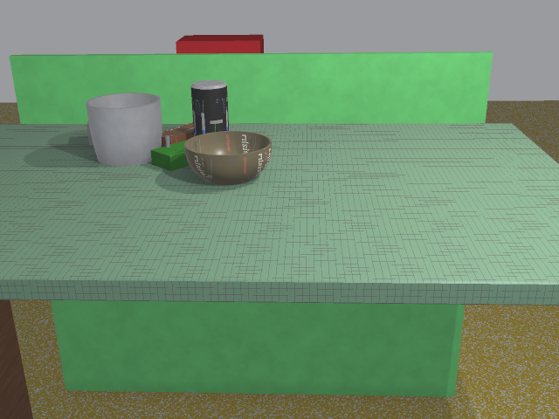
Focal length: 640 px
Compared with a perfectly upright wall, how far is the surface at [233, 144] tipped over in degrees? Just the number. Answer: 14
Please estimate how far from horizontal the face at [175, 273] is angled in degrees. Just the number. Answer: 0
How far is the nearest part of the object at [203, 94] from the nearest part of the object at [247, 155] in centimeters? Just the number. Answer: 7.2
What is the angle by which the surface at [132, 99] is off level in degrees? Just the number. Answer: 90
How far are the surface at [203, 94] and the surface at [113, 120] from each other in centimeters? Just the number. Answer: 17.0
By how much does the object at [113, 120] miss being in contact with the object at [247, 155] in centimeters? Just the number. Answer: 9.0
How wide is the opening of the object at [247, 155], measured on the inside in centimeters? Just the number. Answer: 13.5
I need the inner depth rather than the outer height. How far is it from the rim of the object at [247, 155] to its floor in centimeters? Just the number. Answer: 5.6
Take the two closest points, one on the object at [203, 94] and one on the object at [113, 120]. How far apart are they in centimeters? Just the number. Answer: 5.9
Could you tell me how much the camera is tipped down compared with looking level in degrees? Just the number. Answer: 22
